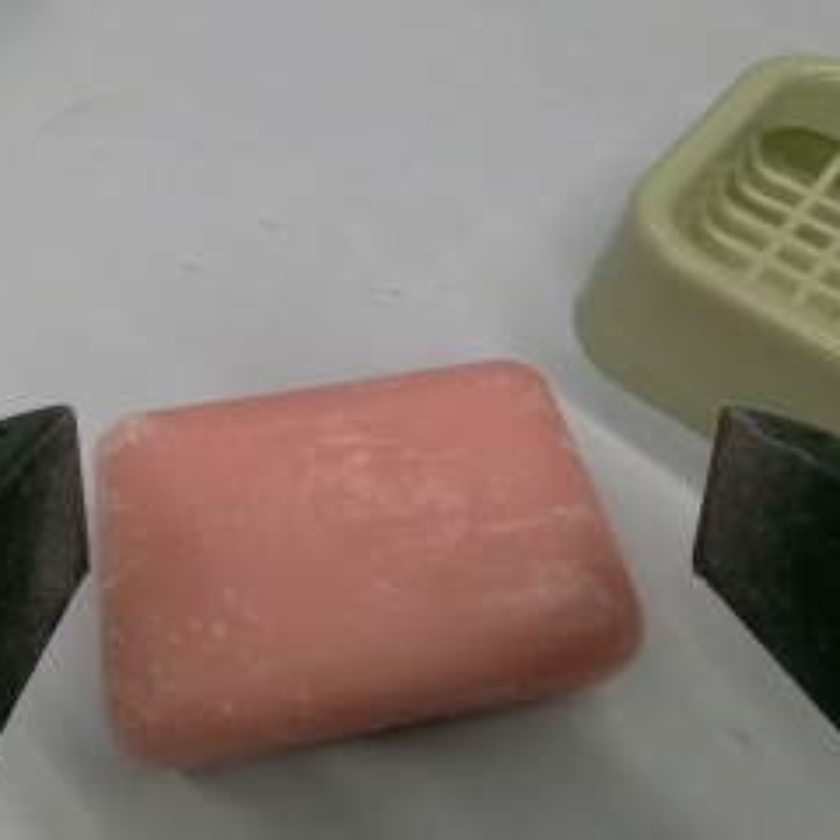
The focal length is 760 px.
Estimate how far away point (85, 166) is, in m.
0.196
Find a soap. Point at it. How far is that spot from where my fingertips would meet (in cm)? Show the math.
Where the fingertips would meet: pixel (387, 463), depth ~ 11.2 cm
Soap: pixel (362, 572), depth ~ 10.8 cm
Ahead = object depth - fingertip depth = 10.8 - 11.2 = -0.4 cm
Right of the fingertips ~ -0.4 cm
Down from the fingertips ~ 1.5 cm
Distance = sqrt(ahead**2 + right**2 + down**2) = sqrt((-0.4)**2 + (-0.4)**2 + 1.5**2) = 1.6 cm
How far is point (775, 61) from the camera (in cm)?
16.9
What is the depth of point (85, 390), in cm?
15.9
